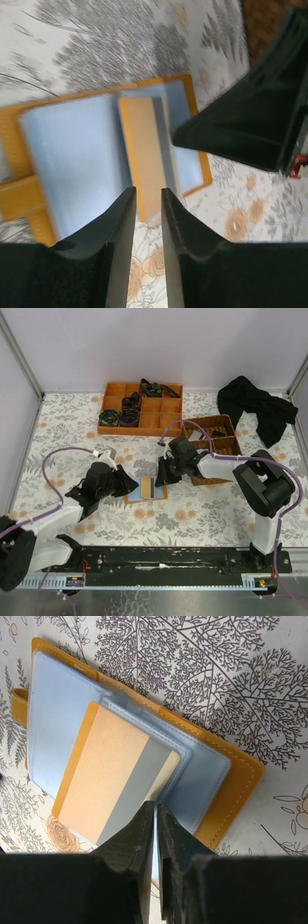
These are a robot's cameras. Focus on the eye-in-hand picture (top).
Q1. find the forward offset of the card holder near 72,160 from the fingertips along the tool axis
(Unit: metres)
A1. Approximately 0.026 m.

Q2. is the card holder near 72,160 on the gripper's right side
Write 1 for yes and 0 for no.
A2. 0

